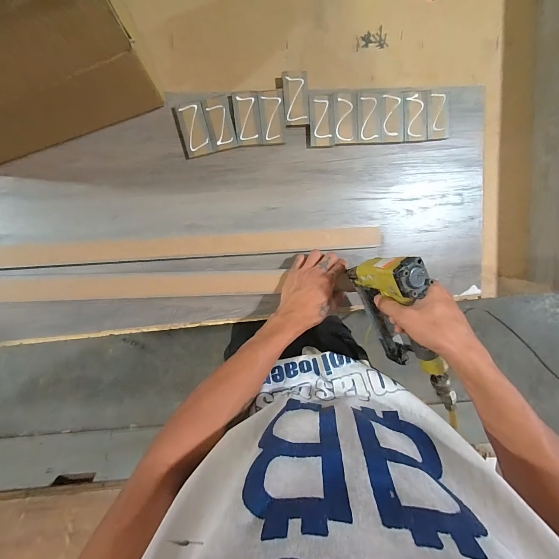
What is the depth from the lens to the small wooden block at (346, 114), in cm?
45.9
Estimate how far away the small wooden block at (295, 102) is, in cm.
44.7
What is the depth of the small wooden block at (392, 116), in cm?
46.8
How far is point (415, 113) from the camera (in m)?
0.468
